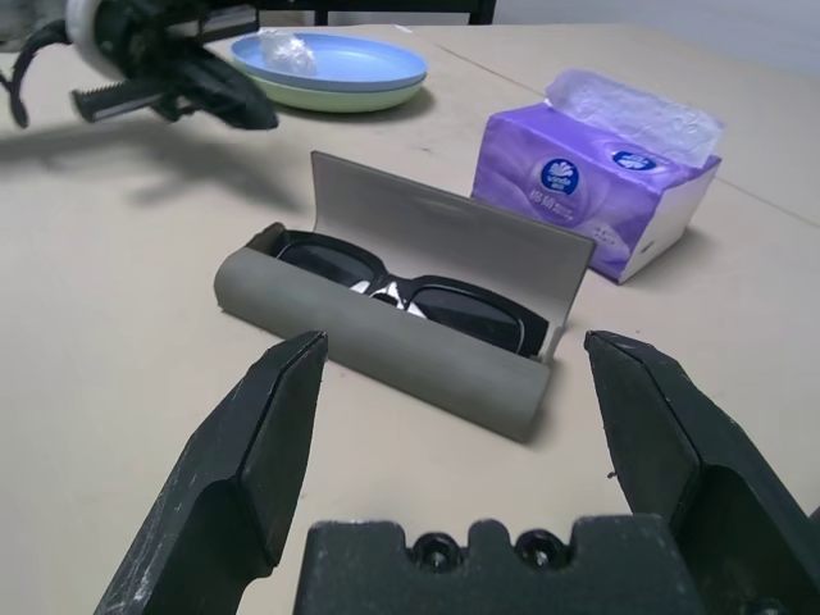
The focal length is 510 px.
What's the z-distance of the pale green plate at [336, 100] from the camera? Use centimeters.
Roughly 43.5 cm.
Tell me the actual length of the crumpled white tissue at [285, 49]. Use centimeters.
Roughly 4.7 cm.
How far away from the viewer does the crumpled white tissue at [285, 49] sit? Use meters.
Roughly 0.441 m.
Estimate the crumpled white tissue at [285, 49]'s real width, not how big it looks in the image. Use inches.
Roughly 1.3 in.
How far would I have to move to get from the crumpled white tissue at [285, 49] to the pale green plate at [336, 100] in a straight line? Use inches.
Roughly 2.6 in.
